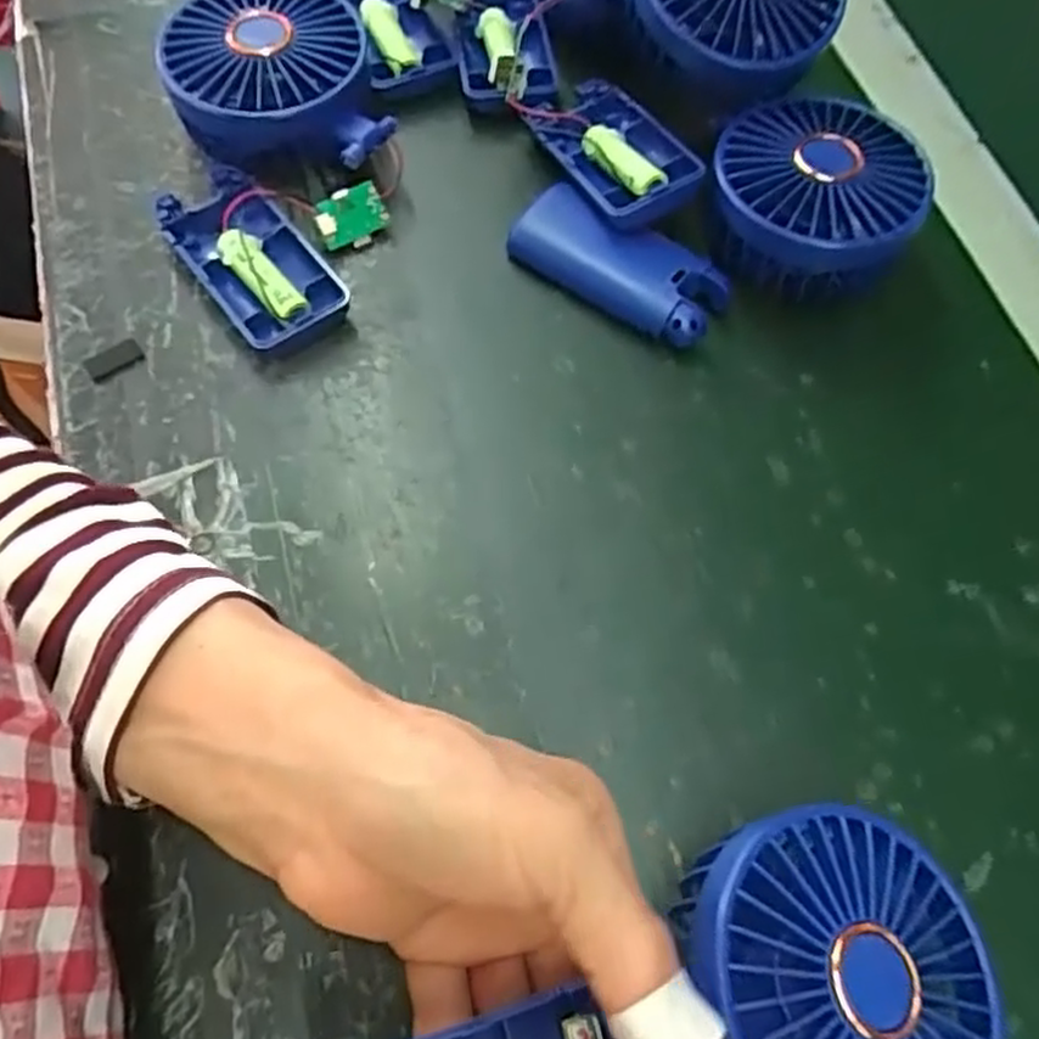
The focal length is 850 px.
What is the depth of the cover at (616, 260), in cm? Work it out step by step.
Edge pixels: (528, 207), (721, 312)
Real size ≈ 9.5 cm
Apparent size = √((721 - 528)² + (312 - 207)²) = 220 px
Depth = focal length · real size / apparent size = 850 · 9.5 / 220 = 36.7 cm
